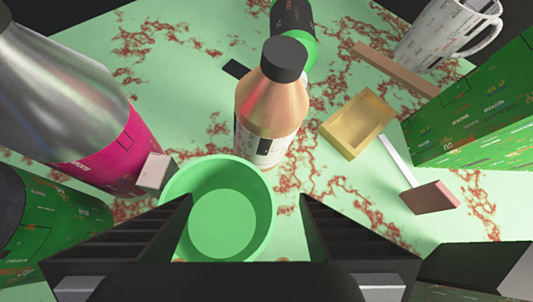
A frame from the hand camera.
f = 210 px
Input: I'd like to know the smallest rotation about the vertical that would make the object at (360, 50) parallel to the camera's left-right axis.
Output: 35 degrees
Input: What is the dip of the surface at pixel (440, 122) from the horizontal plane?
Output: 90 degrees
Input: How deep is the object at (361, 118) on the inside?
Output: 0.4 inches
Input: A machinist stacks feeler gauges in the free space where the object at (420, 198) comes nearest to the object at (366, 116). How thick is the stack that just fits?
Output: 2.8 inches
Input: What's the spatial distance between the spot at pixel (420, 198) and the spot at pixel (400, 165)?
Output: 2.2 inches
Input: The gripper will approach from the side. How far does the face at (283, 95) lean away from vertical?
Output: 32 degrees
